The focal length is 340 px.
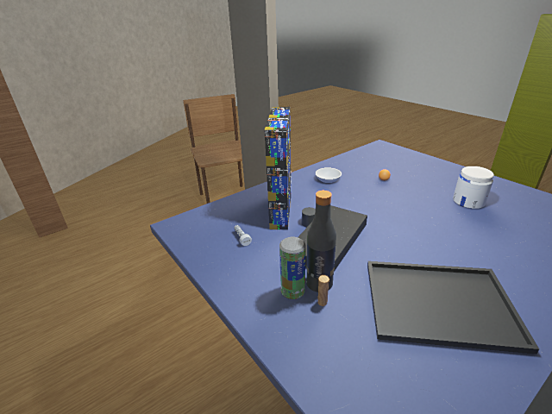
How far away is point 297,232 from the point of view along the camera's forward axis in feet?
3.092

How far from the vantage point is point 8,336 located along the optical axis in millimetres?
1821

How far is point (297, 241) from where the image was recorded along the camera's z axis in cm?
68.5

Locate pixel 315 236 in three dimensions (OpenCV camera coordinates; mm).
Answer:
(78, 59, 678)

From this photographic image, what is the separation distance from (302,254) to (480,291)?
15.88 inches

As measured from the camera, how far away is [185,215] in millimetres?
1039

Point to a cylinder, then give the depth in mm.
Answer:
(323, 291), 691 mm

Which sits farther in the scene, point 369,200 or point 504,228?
point 369,200

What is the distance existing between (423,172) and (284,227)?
24.44 inches

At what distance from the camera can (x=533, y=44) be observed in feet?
6.375

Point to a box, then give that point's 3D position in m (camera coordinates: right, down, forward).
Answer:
(279,166), at (0.008, -0.101, 0.854)

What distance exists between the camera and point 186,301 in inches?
78.61

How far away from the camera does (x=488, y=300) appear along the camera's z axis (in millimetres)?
708

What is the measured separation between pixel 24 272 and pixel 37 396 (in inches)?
40.81

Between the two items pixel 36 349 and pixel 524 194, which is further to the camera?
pixel 36 349

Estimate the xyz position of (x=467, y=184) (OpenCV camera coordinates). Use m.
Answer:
(0.556, -0.067, 0.987)

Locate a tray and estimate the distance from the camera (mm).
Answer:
[445, 307], 696 mm

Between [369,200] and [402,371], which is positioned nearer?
[402,371]

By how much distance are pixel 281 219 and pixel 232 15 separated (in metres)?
1.495

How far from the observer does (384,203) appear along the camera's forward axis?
1061mm

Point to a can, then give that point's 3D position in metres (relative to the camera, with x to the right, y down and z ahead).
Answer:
[292,267], at (0.034, 0.122, 0.680)
